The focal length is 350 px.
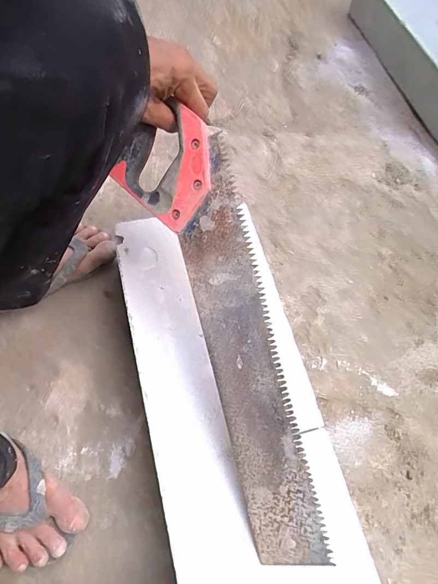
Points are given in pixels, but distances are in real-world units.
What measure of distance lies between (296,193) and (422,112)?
356 mm

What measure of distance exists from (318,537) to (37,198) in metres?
0.382

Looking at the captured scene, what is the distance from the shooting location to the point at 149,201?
1.268 feet

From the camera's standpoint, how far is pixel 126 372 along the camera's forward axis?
51.4 centimetres

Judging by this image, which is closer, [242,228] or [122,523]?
[242,228]

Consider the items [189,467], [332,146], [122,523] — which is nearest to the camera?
[189,467]

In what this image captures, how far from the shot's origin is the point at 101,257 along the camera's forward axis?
550 millimetres

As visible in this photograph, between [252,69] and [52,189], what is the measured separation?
0.772 metres

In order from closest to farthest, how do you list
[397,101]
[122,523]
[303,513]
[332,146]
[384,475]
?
1. [303,513]
2. [122,523]
3. [384,475]
4. [332,146]
5. [397,101]

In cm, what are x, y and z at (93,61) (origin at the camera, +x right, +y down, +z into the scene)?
(-6.8, -12.4, 18.9)

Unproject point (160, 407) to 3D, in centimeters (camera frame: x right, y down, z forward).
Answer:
(-6.7, 13.3, 40.2)

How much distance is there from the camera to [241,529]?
0.361m

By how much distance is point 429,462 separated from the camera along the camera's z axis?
0.505m

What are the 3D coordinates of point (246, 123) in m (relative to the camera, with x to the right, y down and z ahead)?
(0.059, -0.358, 0.743)

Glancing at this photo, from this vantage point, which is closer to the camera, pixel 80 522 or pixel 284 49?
pixel 80 522

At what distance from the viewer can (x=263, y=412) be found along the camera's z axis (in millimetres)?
353

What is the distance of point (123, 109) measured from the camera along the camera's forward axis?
0.223m

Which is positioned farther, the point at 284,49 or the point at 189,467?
the point at 284,49

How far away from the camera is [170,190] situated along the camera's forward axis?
0.372 m

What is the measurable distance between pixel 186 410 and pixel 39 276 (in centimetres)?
24.4

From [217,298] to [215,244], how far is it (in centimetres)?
5.8

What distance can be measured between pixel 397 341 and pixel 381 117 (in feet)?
1.775

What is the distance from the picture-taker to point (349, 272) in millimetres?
609
